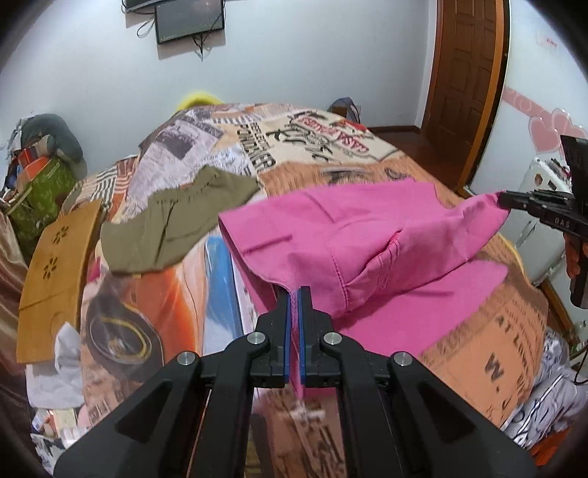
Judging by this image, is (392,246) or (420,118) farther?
(420,118)

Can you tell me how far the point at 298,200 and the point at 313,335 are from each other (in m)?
0.20

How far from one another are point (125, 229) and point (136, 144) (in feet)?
4.00

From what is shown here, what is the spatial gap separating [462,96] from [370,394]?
7.816 feet

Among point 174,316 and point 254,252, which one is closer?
point 254,252

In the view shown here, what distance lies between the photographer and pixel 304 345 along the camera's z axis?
0.08 meters

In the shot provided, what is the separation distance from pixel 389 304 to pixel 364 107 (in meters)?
2.00

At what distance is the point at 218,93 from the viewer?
1.19 m

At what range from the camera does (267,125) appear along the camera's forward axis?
0.63 metres

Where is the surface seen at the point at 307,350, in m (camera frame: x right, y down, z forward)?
(0.004, 0.040, 0.074)

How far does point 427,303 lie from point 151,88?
62.89 inches

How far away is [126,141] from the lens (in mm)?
1083

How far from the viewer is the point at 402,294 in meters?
0.17

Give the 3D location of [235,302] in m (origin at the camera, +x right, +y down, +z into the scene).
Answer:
(-0.055, 0.061, 0.200)

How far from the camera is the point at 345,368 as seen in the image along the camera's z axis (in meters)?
0.06

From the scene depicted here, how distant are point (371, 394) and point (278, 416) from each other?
0.11m

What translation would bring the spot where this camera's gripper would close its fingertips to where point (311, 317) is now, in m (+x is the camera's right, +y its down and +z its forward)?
(0.007, -0.001, -0.040)

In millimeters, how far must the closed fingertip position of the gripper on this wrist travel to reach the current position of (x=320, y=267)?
24

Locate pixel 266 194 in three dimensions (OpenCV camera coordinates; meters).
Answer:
(-0.041, -0.062, 0.323)

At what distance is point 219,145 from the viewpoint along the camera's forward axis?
550mm

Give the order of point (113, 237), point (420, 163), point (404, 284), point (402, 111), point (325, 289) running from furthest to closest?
point (402, 111) → point (420, 163) → point (113, 237) → point (404, 284) → point (325, 289)

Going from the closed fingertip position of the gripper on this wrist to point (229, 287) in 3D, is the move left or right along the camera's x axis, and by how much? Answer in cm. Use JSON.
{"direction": "left", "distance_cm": 6.5}

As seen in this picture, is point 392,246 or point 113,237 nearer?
point 392,246

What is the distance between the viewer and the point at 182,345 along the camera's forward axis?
8.74 inches

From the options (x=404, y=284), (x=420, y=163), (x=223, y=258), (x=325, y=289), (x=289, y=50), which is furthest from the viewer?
(x=420, y=163)

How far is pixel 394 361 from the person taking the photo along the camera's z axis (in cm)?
6.3

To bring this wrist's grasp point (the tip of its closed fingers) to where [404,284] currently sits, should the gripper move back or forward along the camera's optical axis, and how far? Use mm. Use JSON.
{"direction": "forward", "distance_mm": 36}
